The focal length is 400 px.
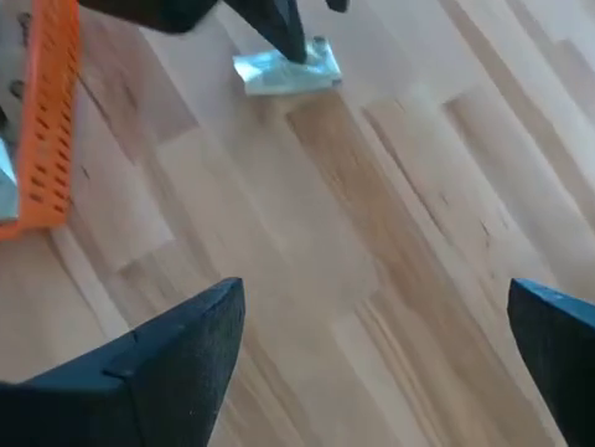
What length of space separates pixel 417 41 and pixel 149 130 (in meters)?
0.176

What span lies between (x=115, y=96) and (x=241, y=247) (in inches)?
4.45

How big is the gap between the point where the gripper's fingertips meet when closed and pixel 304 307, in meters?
0.125

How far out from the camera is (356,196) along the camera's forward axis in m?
0.238

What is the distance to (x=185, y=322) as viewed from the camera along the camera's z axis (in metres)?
0.081

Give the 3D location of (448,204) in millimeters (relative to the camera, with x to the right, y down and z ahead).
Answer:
(93, -12, 239)

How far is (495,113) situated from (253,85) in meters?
0.155

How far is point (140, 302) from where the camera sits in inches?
8.85

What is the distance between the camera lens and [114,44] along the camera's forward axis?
0.247 meters

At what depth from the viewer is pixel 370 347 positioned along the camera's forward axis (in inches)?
8.86

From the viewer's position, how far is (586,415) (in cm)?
7.2

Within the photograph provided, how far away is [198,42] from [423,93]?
141mm

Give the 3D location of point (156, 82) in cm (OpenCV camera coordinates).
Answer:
(-8.1, -8.2, 24.4)

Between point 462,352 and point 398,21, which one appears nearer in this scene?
point 462,352

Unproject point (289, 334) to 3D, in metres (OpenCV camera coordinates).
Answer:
(-0.004, 0.062, 0.225)

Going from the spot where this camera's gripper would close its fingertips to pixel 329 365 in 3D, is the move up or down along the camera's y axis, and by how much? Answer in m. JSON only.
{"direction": "down", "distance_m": 0.060}

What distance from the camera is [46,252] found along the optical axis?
0.746 feet

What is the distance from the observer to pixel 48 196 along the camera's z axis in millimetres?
202

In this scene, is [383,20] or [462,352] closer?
[462,352]

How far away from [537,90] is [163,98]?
24.0 cm

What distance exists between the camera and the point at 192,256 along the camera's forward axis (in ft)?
0.753

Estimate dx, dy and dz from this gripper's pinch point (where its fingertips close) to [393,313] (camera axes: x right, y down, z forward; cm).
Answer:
(3.3, 3.3, 12.1)

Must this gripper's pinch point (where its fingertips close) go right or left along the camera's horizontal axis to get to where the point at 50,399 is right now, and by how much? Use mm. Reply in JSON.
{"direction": "left", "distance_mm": 51}

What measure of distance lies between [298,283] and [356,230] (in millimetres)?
46
